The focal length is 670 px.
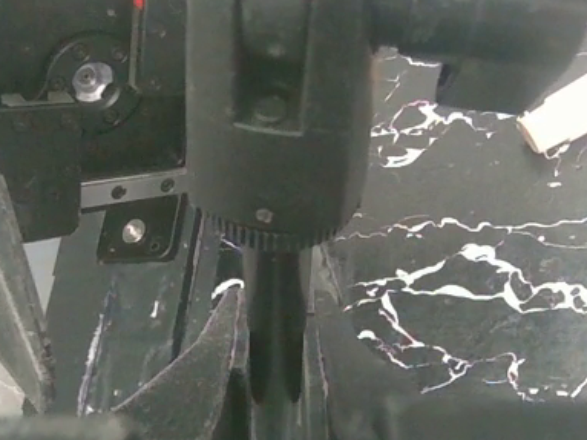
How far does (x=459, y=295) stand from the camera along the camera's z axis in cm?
40.7

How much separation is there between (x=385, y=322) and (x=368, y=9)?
1.169 ft

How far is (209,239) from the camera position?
498mm

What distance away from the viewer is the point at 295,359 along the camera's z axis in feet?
0.363

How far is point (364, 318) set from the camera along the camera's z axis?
0.424 meters

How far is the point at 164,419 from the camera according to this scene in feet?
0.253

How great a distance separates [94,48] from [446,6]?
173 millimetres

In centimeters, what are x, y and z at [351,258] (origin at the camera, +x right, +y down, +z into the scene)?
(3.9, 2.6, 44.5)

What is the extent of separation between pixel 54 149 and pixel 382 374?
16.2cm

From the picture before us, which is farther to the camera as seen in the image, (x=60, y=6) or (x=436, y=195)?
(x=436, y=195)

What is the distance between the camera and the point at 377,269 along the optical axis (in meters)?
0.435

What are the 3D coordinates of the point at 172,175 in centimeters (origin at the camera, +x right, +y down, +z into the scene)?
(-4.7, -1.7, 26.1)

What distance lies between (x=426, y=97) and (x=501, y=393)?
0.214 m

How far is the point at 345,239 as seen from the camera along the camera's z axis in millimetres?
453

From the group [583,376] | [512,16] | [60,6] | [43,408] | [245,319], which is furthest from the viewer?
[583,376]

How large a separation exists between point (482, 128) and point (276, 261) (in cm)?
38.1

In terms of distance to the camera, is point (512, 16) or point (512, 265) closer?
point (512, 16)

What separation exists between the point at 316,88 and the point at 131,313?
445 millimetres

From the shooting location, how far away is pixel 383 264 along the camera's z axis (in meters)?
0.435

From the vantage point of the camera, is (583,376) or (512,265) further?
(512,265)

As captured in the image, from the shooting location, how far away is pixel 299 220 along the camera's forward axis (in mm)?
89

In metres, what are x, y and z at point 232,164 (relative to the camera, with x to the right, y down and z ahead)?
(-0.008, -0.007, 0.085)

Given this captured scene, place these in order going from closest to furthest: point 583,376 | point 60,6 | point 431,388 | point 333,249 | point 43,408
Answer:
point 43,408, point 60,6, point 583,376, point 431,388, point 333,249
